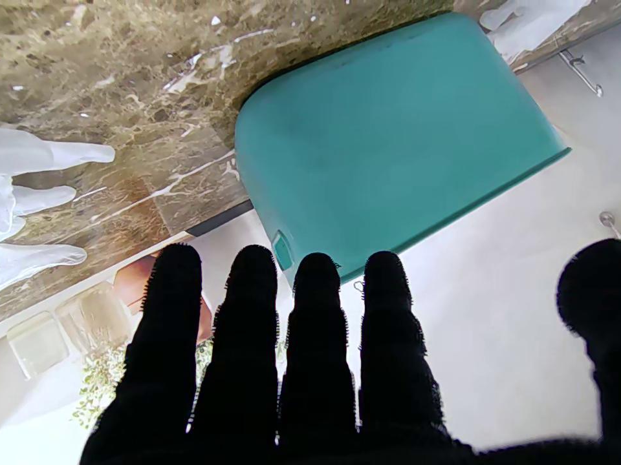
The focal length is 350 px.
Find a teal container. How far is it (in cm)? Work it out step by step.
Pixel: (390, 134)
Opposite edges: (337, 52), (437, 229)
Size in the image = sqrt((437 - 337)**2 + (229 - 52)**2) = 203 px
Actual size ~ 14.3 cm
Distance from the camera = focal length * actual size / size in the image = 350 * 14.3 / 203 = 24.7 cm
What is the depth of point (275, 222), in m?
0.260
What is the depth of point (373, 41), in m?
0.260
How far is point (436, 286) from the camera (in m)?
0.618
